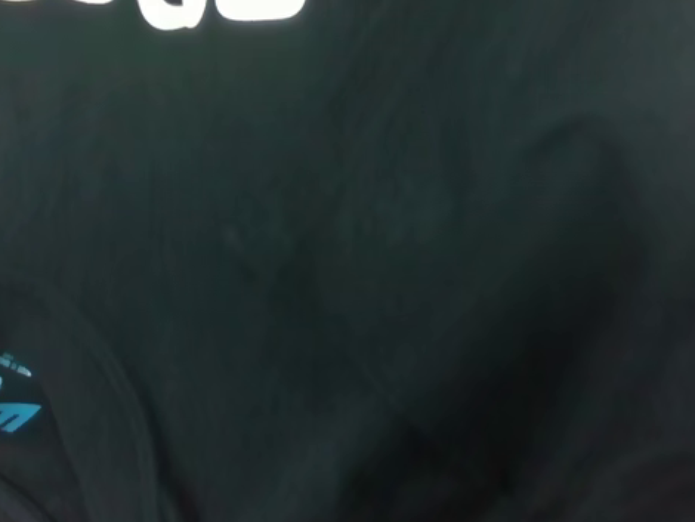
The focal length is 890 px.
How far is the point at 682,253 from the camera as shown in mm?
207

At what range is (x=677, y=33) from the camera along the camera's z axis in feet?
0.695

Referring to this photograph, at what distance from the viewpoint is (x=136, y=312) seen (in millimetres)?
288

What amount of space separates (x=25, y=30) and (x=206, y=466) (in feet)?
0.616

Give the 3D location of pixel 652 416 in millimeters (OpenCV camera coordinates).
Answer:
(69, 35, 207)

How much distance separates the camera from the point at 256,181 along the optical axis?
10.70 inches

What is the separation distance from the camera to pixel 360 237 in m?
0.250

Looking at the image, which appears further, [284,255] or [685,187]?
[284,255]

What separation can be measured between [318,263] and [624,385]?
0.090 meters

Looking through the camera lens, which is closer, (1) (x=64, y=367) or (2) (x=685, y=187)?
(2) (x=685, y=187)

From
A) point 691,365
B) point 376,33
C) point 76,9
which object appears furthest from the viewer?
point 76,9

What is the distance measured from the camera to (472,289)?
0.232m

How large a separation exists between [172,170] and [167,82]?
1.25 inches

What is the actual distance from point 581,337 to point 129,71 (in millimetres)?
182

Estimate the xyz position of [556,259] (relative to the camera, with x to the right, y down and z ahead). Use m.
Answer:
(0.051, 0.000, 0.221)

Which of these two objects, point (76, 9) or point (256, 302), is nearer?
point (256, 302)

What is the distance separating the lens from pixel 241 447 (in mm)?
261

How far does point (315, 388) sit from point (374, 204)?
0.177 ft

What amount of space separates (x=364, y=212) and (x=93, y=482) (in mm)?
123

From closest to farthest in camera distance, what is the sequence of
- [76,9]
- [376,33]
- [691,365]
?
[691,365] < [376,33] < [76,9]

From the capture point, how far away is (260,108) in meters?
0.275

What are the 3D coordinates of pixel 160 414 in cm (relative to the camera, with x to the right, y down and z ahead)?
(-5.7, 4.7, 27.6)

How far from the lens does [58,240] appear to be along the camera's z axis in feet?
1.023
